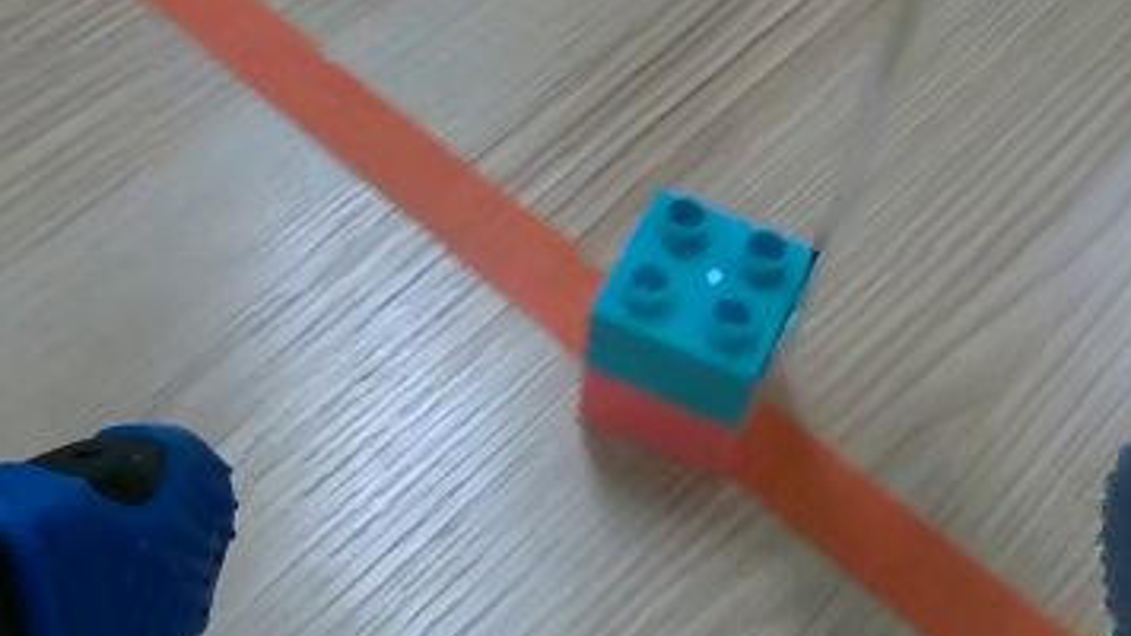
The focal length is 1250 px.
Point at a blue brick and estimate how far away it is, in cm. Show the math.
Location: (703, 290)
Opposite edges: (657, 393), (736, 219)
Apparent size = sqrt((736 - 657)**2 + (393 - 219)**2) = 191 px
Real size ~ 3.5 cm
Depth = focal length * real size / apparent size = 1250 * 3.5 / 191 = 22.9 cm
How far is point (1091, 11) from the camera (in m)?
0.31
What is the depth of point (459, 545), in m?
0.24
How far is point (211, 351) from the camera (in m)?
0.26
